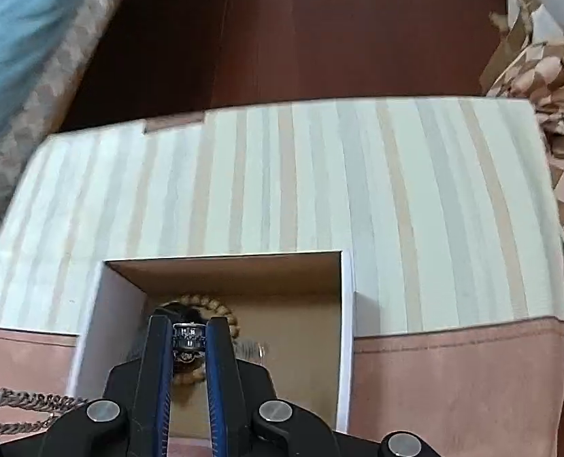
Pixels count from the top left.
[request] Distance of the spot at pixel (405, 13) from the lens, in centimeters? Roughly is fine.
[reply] 111 cm, roughly.
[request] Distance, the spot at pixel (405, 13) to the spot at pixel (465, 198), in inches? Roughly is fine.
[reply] Estimated: 40 in.
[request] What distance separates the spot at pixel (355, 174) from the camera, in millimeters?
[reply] The camera is 359 mm from the spot at pixel (355, 174).
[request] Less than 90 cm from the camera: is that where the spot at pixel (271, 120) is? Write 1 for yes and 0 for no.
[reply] 1
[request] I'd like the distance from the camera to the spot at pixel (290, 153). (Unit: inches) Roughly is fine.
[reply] It's roughly 15 in from the lens.
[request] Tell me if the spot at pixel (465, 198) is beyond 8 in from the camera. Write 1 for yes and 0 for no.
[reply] 1
